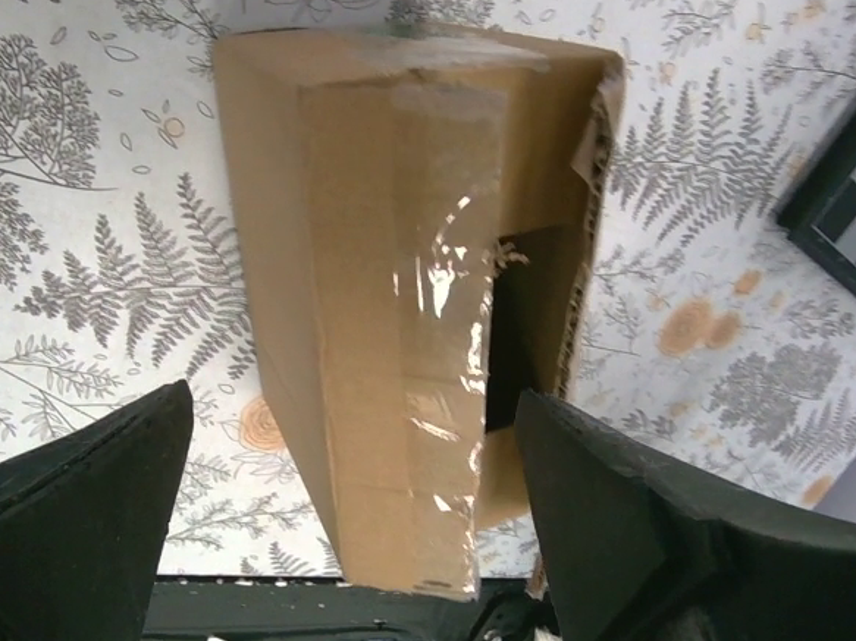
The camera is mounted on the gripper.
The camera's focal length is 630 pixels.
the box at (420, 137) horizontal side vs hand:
right
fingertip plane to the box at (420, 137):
4.2 centimetres
